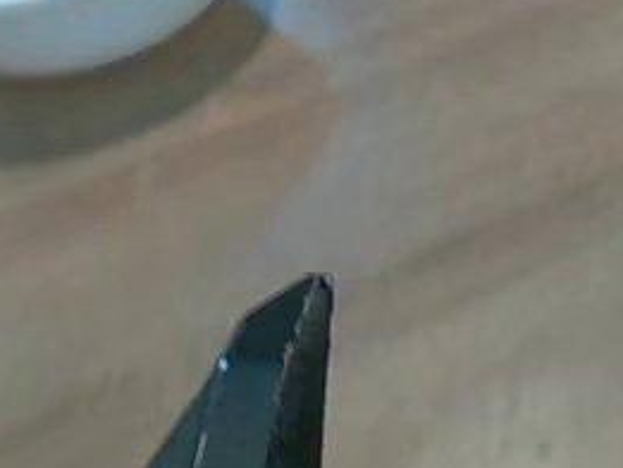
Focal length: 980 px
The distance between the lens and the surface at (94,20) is 33.0cm.
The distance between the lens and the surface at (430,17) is 35.1cm.
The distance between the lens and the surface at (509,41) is 32.8cm.
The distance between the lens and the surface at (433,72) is 32.4cm.
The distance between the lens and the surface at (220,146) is 31.7cm.
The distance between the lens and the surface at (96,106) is 35.2cm.
